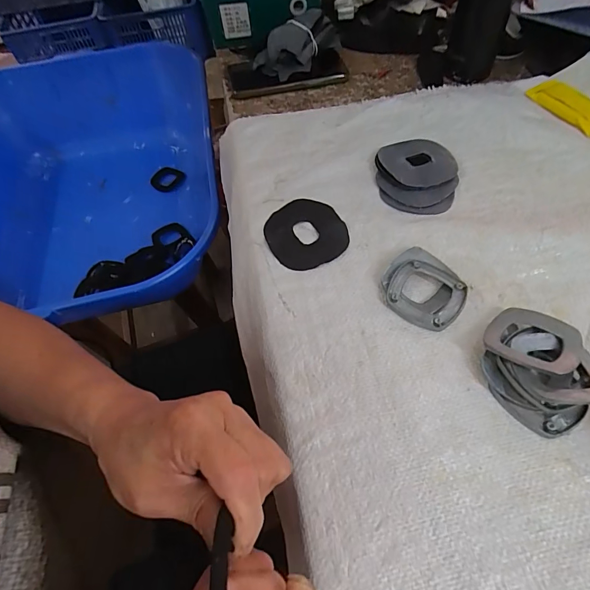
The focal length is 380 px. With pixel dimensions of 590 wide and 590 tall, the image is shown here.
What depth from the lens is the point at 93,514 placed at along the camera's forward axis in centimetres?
32.5

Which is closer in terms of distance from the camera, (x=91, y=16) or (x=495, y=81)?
(x=495, y=81)

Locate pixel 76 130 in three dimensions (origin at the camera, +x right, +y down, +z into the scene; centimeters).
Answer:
(-48.2, -36.6, 83.3)

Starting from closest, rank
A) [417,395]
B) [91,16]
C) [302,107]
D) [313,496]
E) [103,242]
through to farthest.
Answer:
1. [313,496]
2. [417,395]
3. [302,107]
4. [103,242]
5. [91,16]

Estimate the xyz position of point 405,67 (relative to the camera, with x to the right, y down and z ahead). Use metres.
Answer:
(0.164, -0.337, 0.534)

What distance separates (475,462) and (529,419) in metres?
0.052

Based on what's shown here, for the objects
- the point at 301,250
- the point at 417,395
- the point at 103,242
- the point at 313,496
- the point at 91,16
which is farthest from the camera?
the point at 91,16

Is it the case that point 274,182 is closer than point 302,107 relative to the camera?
Yes

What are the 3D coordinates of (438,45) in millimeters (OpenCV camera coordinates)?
(223, -387, 555)

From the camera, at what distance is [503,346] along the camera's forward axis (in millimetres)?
280

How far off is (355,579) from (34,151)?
944 millimetres

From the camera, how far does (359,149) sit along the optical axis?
0.436 meters

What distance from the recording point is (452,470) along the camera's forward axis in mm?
262

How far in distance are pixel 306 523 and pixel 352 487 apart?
1.46 inches

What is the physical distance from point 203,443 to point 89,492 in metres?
0.219

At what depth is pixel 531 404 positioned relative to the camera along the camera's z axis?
26.9 centimetres

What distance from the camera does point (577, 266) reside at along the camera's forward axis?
33.1cm

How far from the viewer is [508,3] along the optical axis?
0.435 m

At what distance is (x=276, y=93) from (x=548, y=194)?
1.164 ft

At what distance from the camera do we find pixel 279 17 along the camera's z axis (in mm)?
576

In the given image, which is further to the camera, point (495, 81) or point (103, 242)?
point (103, 242)

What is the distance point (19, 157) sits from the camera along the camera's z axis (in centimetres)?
78.7

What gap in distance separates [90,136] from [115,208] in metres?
0.227
